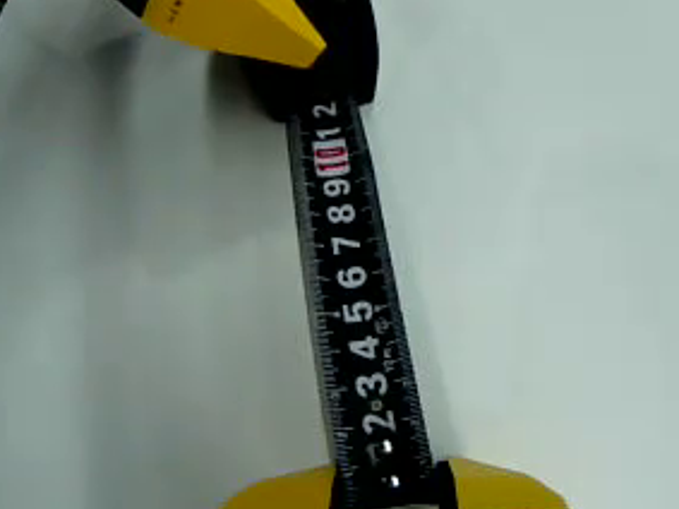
A gripper closing on the tape measure at column 373, row 411 needs an opening of about 2.3 cm.
The tape measure at column 373, row 411 has a depth from the camera of 11.5 cm.
